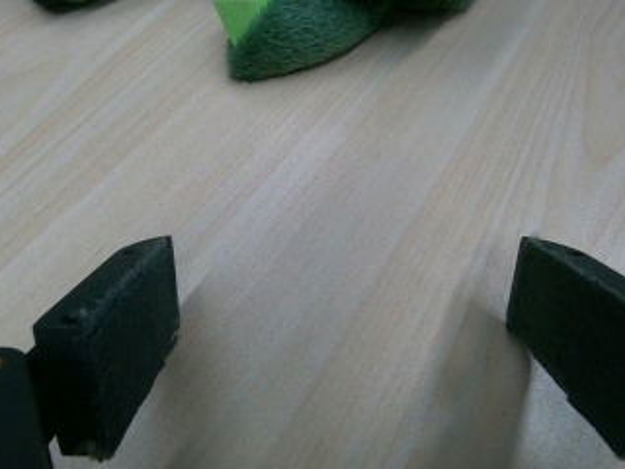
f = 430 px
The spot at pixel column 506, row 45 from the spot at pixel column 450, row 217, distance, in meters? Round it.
0.08 metres
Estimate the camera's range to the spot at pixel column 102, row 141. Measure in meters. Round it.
0.13 metres
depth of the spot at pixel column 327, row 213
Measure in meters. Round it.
0.12 metres
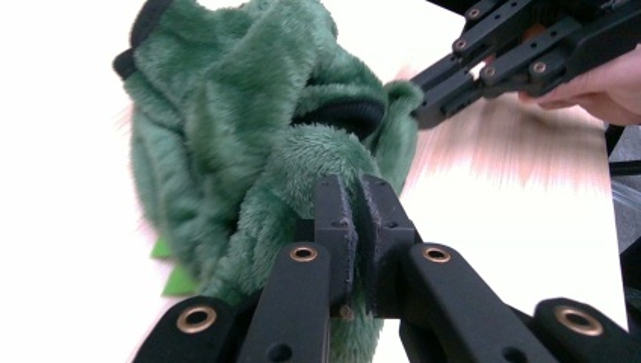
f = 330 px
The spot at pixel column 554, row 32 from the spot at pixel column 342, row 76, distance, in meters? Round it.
0.11 metres
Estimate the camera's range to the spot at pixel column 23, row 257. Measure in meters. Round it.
0.15 metres
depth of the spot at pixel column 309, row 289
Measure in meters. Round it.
0.06 metres
